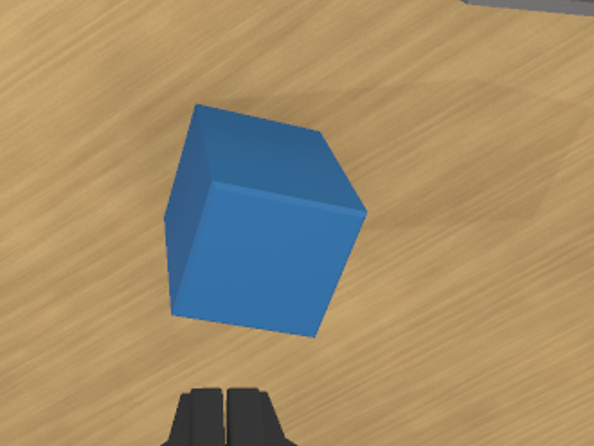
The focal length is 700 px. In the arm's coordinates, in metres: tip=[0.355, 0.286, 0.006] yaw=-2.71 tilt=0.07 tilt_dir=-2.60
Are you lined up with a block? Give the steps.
Block: pixel (258, 223)
Where the gripper would land: (201, 276)
Gap right in the image: about 0.013 m
Gap up in the image: about 0.014 m
Image right, in the arm's axes = (cos(yaw), sin(yaw)) = (cos(-2.71), sin(-2.71)) = (-0.908, -0.418)
Image up, in the arm's axes = (-sin(yaw), cos(yaw)) = (0.418, -0.908)
Move = gap right * image right + gap up * image up = 0.013 * (-0.908, -0.418) + 0.014 * (0.418, -0.908) = (-0.006, -0.018) m
New position = tip + move = (0.355, 0.286) + (-0.006, -0.018) = (0.349, 0.268) m
Distance to move = sqrt((-0.006)^2 + (-0.018)^2) = 0.019 m
Lined up (within 0.02 m)? 0.019 < 0.02, so yes
